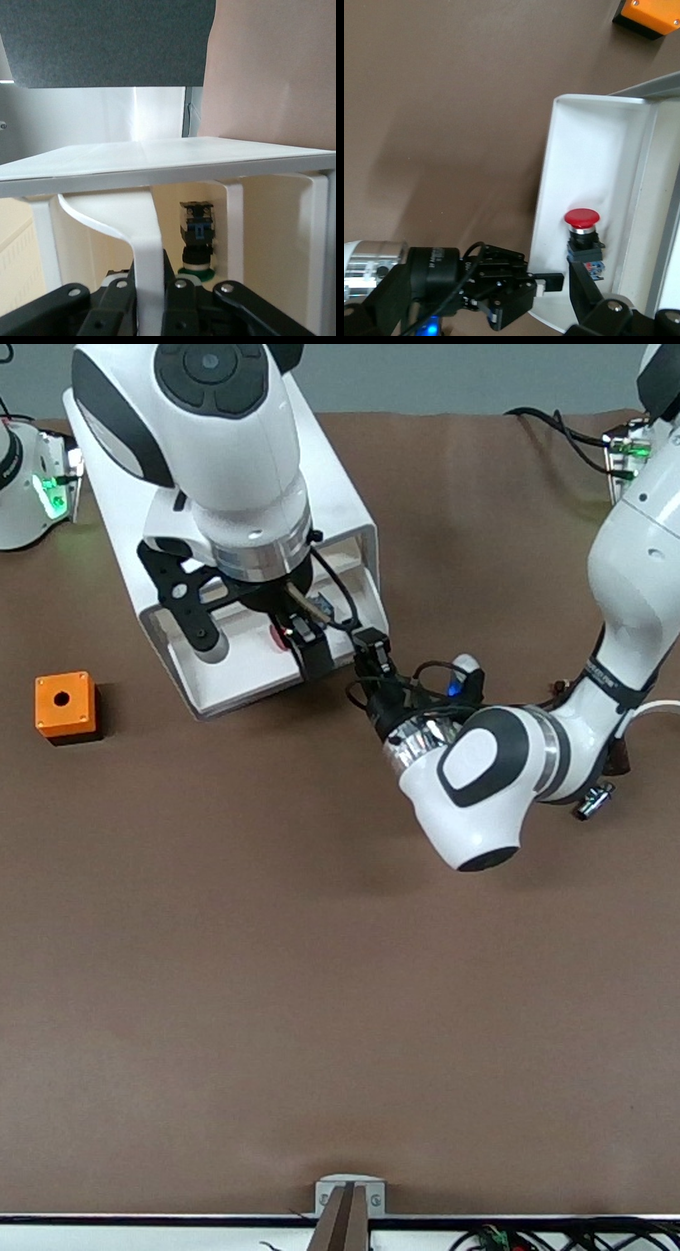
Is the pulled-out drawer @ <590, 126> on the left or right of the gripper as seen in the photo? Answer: right
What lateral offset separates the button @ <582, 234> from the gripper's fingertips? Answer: right: 9.5 centimetres
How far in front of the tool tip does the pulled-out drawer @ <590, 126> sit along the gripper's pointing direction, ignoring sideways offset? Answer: 12.6 centimetres
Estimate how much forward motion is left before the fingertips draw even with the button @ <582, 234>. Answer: 12.8 centimetres
